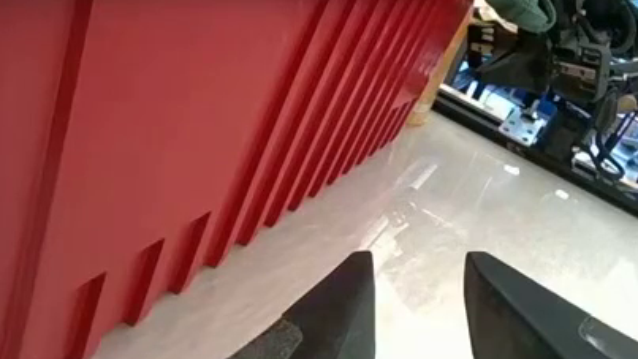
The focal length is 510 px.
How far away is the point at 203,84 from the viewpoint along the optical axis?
0.607 ft

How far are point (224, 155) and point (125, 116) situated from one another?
0.074m

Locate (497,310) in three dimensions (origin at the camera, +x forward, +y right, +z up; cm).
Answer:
(8.0, 2.9, -2.1)

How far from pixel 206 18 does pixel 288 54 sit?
66 millimetres

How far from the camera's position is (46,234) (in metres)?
0.158

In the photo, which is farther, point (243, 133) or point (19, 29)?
point (243, 133)

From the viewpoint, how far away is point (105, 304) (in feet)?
0.713

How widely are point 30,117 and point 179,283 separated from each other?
0.164 meters

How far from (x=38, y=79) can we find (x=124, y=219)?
7.4 centimetres

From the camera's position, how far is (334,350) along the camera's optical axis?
64mm

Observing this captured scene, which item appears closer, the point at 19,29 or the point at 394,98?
the point at 19,29

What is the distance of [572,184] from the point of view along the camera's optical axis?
2.421 ft

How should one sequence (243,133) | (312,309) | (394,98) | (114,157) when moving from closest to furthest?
(312,309) < (114,157) < (243,133) < (394,98)

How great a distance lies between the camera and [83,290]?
7.77 inches

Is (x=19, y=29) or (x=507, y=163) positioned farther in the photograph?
(x=507, y=163)

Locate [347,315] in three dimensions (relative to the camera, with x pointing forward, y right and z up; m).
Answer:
(0.074, 0.004, -0.020)

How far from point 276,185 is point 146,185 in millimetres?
123

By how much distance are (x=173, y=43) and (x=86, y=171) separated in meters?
0.046

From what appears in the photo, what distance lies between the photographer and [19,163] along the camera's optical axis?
0.138 meters

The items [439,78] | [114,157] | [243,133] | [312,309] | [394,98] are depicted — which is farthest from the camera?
[439,78]

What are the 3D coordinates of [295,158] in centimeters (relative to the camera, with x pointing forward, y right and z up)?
(32.4, -1.4, 1.3)

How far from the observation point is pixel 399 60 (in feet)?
1.327

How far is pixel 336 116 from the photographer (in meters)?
0.342
